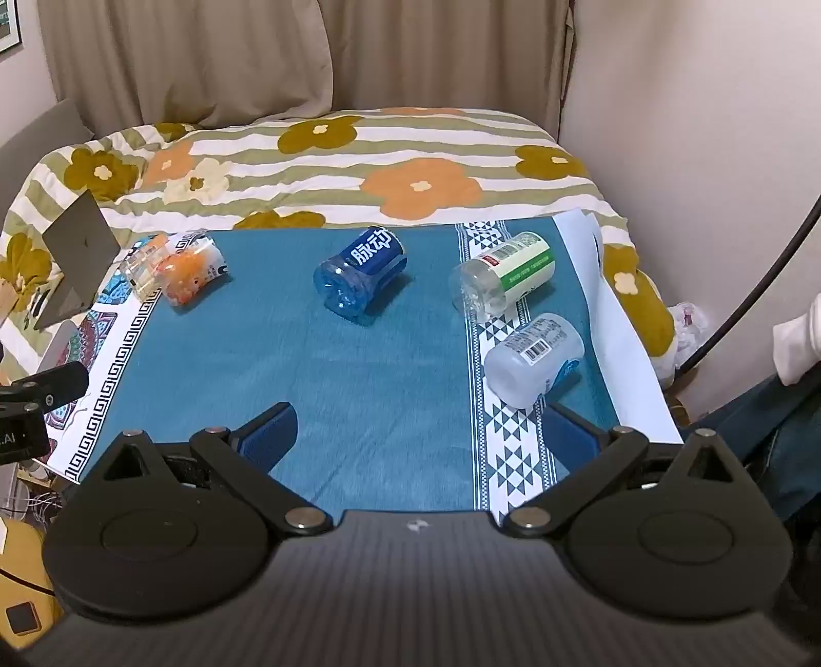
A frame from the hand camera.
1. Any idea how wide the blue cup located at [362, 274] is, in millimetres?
55 mm
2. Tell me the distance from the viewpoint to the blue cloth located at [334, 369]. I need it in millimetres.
361 mm
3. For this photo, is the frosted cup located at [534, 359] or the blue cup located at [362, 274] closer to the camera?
the frosted cup
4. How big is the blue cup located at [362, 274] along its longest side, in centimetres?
10.1 cm
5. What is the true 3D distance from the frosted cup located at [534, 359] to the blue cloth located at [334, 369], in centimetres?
18.6 cm
